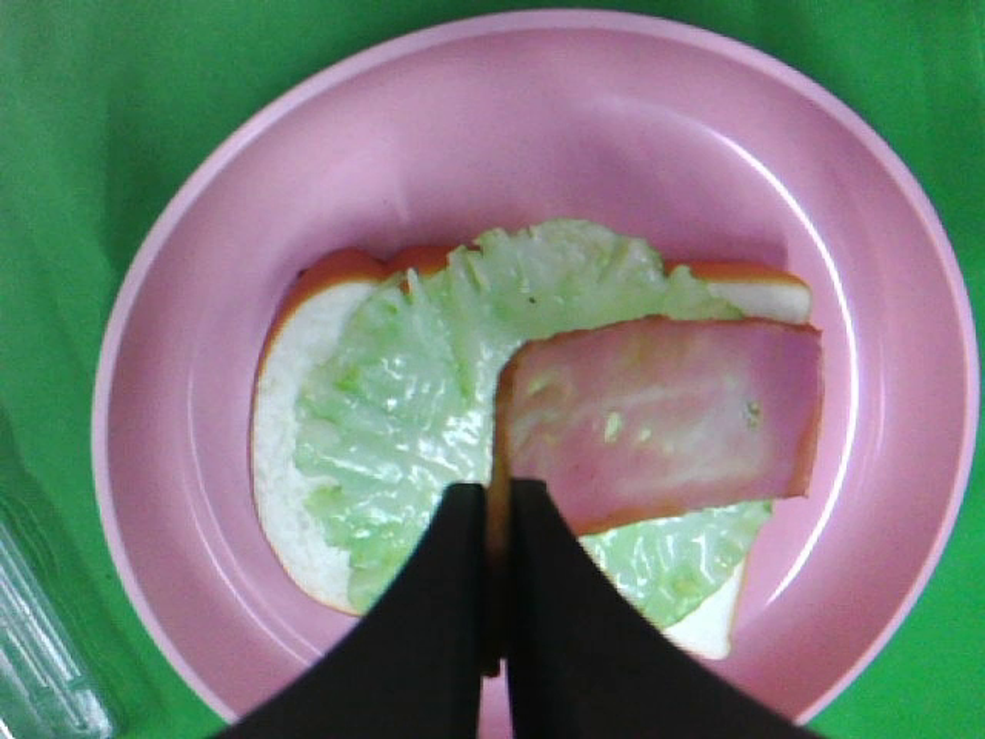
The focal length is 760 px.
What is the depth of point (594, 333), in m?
0.17
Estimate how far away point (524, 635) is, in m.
0.09
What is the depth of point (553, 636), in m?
0.07
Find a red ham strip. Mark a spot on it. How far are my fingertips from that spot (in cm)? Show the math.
Where the fingertips would meet: pixel (489, 535), depth ~ 12.1 cm
Red ham strip: pixel (654, 416), depth ~ 16.6 cm
Ahead = object depth - fingertip depth = 16.6 - 12.1 = 4.5 cm
Right of the fingertips ~ 3.6 cm
Down from the fingertips ~ -1.4 cm
Distance = sqrt(ahead**2 + right**2 + down**2) = sqrt(4.5**2 + 3.6**2 + (-1.4)**2) = 5.9 cm
